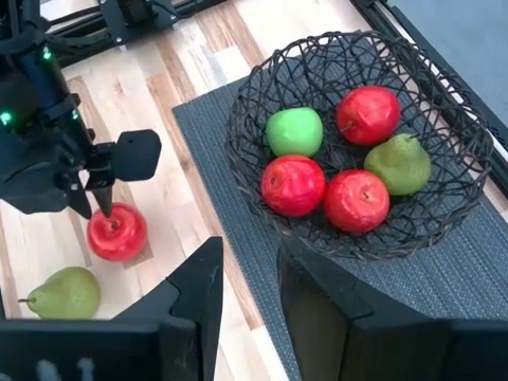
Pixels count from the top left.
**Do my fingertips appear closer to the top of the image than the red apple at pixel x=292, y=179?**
No.

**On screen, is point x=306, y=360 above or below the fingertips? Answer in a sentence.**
In the photo, point x=306, y=360 is below the fingertips.

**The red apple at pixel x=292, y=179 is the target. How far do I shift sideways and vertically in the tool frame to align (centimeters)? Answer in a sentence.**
Aligning the claw with the red apple at pixel x=292, y=179 in the gripper's own frame takes 8.1 cm to the right and 8.0 cm down.

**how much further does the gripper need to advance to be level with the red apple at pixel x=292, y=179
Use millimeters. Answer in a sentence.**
Moving straight along its axis, the tool tip reaches the level of the red apple at pixel x=292, y=179 after 312 mm.

